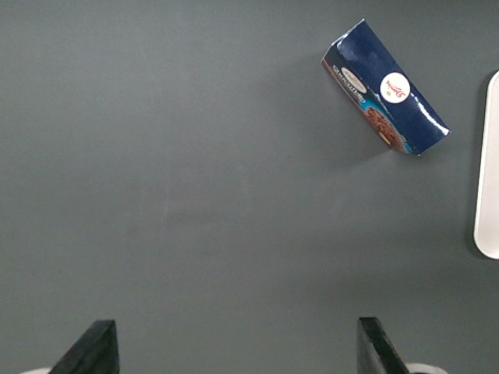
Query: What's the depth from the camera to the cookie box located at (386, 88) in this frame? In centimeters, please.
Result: 44.8 centimeters
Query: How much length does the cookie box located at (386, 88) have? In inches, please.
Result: 6.2 inches
